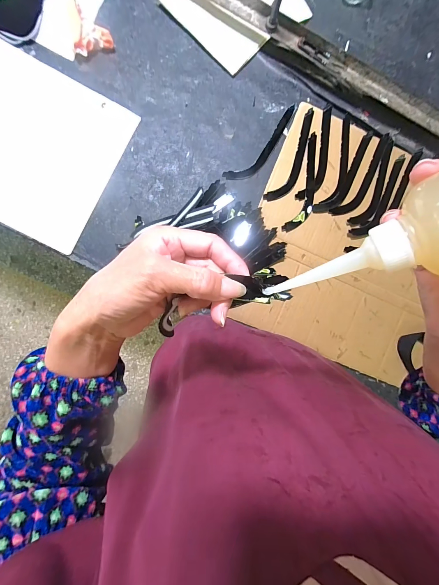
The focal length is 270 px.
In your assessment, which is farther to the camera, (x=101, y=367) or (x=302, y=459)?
(x=101, y=367)

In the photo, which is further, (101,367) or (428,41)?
(428,41)

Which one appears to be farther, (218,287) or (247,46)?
(247,46)

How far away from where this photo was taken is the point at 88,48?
529 millimetres

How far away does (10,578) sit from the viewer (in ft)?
0.549

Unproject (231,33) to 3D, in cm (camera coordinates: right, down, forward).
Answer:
(2.6, -55.0, 56.8)

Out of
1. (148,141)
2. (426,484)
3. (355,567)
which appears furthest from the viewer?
(148,141)

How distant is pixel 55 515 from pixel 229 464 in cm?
15.4

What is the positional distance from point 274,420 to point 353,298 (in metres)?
0.449

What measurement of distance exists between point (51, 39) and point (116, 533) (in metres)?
0.805

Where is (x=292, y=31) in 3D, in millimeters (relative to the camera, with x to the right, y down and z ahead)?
(144, -518, 529)

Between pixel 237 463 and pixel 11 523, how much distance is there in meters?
0.182

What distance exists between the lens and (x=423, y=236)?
133 mm

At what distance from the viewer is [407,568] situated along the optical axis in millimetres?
144

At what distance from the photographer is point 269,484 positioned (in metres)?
0.170

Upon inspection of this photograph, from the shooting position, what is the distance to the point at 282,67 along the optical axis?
1.918 ft

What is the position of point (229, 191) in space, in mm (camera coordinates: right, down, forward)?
(20, -211, 558)

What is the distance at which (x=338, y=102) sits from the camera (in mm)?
598

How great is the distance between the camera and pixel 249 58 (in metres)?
0.572

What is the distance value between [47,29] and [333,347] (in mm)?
880

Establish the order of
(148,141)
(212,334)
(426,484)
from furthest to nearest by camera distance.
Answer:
(148,141) → (212,334) → (426,484)

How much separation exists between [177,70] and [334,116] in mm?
347

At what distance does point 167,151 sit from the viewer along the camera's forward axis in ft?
1.824
